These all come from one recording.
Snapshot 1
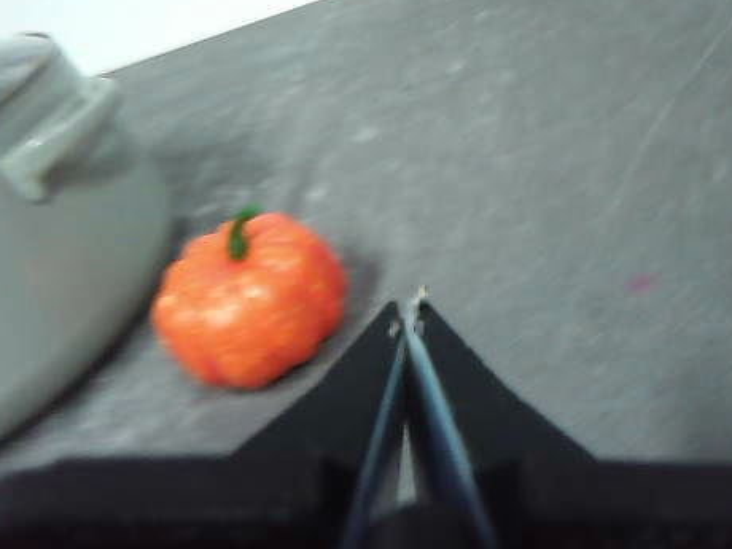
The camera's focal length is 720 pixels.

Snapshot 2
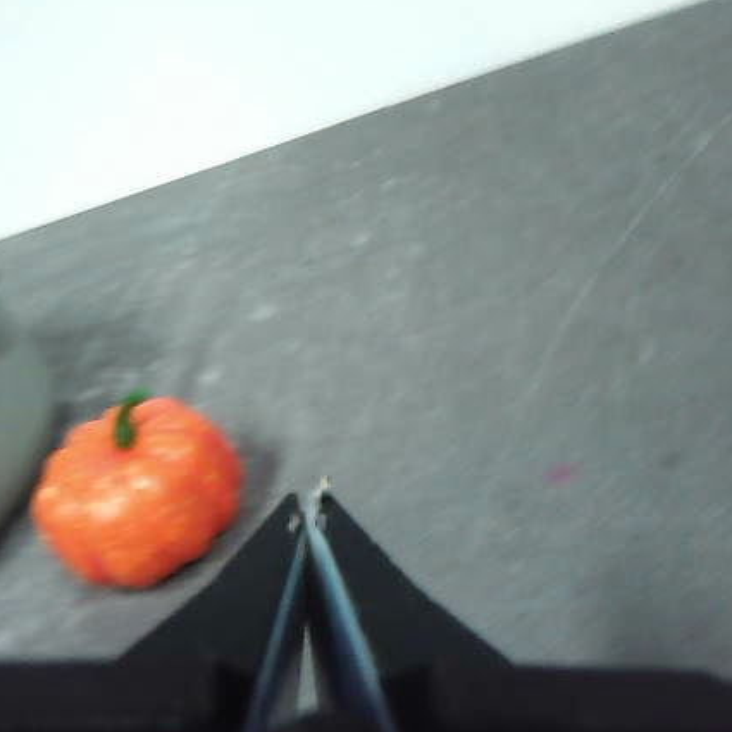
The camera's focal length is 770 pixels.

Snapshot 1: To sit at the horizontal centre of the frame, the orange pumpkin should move right.
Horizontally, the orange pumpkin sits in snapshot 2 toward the left.
